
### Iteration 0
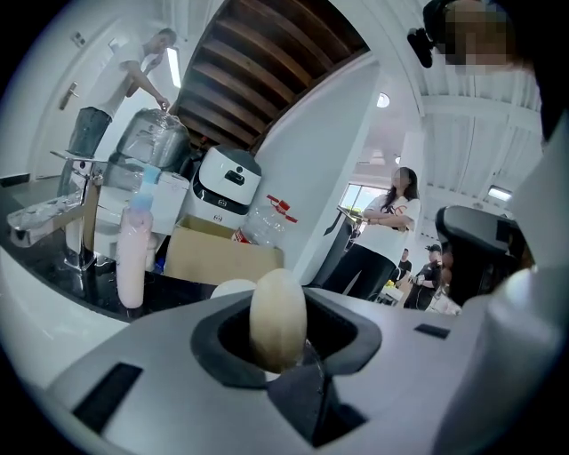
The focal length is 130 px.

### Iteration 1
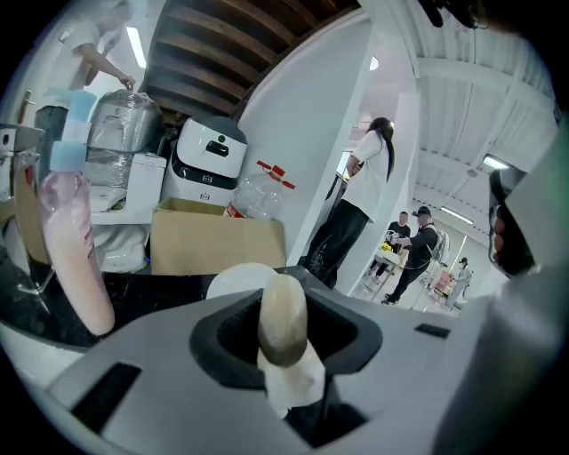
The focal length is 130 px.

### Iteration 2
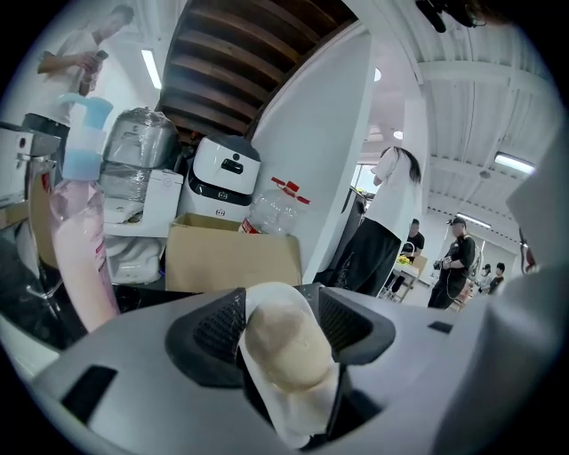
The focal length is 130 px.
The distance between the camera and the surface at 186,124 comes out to one thousand two hundred fifty-five millimetres.
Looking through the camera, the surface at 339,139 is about five hundred seventy-eight millimetres away.
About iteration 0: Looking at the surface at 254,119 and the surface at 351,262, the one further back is the surface at 254,119.
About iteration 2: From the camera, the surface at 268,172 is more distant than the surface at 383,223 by three hundred sixty-seven millimetres.
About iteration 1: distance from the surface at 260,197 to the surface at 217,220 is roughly two hundred twenty-two millimetres
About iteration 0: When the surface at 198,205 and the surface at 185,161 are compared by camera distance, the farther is the surface at 185,161.
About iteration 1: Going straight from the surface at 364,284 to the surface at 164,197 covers two thousand six hundred seven millimetres.
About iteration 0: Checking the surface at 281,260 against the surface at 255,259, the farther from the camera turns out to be the surface at 281,260.
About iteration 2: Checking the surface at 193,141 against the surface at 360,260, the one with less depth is the surface at 360,260.
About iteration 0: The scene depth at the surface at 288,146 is one thousand two hundred ten millimetres.
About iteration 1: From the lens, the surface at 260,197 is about six hundred millimetres away.
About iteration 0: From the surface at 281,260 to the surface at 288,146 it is one thousand ninety-three millimetres.
